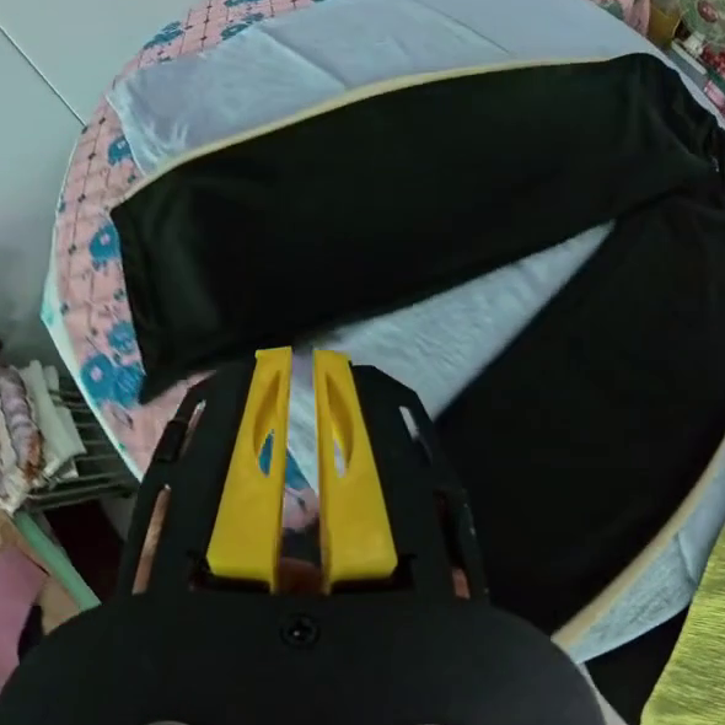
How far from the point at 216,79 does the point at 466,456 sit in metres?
0.648

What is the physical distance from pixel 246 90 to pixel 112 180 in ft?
0.817

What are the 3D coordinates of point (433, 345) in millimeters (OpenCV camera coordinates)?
(72, -17, 349)

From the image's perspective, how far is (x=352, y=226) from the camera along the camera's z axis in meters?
0.345

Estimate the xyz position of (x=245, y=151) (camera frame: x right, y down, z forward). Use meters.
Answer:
(-0.136, -0.262, 0.362)

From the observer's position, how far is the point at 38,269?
0.723 metres

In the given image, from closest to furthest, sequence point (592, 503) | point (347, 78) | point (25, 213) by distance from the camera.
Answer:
point (592, 503)
point (347, 78)
point (25, 213)

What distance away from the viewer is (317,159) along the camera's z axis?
1.188ft

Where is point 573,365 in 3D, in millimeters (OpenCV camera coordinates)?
(218, 3, 326)

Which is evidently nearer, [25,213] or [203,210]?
[203,210]

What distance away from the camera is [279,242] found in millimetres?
340

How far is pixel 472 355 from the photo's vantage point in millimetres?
337

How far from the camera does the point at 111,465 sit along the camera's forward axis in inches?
34.56

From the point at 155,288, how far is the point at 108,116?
0.417m

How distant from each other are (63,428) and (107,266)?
0.629m

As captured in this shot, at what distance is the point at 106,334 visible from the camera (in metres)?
0.340

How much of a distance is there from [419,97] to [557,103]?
206 mm

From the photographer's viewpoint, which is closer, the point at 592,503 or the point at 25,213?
the point at 592,503

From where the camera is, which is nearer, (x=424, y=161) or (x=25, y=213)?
(x=424, y=161)

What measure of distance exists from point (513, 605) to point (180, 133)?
0.715m

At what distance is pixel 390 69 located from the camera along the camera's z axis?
1.405 ft

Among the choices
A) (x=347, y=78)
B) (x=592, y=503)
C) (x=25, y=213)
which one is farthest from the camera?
(x=25, y=213)

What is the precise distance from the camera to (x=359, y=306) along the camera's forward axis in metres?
0.332
